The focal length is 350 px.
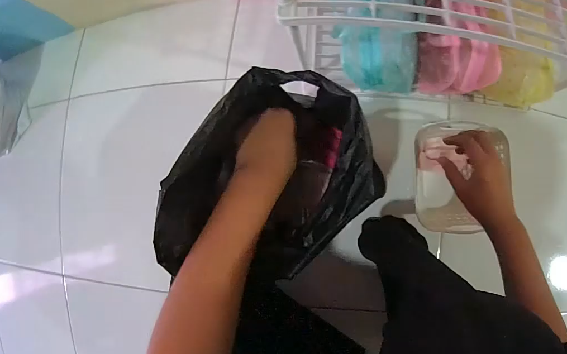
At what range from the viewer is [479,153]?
1.259 feet

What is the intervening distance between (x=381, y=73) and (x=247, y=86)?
7.97 inches

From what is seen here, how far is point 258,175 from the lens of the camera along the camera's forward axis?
1.168 feet

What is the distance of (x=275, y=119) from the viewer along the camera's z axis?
38.3 centimetres

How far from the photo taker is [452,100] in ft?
1.80

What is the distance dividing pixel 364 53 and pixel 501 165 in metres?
0.23

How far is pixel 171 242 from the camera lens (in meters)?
0.32

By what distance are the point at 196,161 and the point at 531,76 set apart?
45.3 cm

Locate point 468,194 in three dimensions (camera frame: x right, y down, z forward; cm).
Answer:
(23.6, 1.7, 39.8)

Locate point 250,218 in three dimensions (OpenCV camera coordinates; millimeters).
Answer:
(-32, 40, 331)

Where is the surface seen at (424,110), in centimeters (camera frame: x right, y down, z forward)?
(24.0, -12.3, 55.9)

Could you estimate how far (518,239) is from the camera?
0.34m

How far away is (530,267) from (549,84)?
0.923ft

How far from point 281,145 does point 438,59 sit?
0.941 ft

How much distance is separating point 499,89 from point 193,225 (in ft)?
1.63

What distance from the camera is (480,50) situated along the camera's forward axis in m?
0.39

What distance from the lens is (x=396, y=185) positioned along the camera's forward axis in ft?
1.81

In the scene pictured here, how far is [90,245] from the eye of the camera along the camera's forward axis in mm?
669
